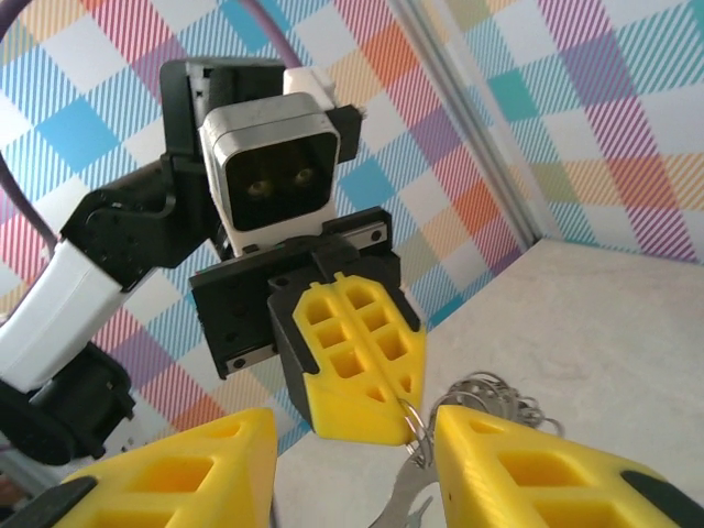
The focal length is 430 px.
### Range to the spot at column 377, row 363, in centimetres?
15.4 cm

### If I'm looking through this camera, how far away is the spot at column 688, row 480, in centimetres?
40.4 cm

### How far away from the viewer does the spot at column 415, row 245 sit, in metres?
0.883 m

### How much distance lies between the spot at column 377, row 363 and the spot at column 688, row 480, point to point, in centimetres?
43.1 cm

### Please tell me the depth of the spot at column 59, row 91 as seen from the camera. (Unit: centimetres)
66.7 cm

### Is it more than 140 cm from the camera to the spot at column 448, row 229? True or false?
False

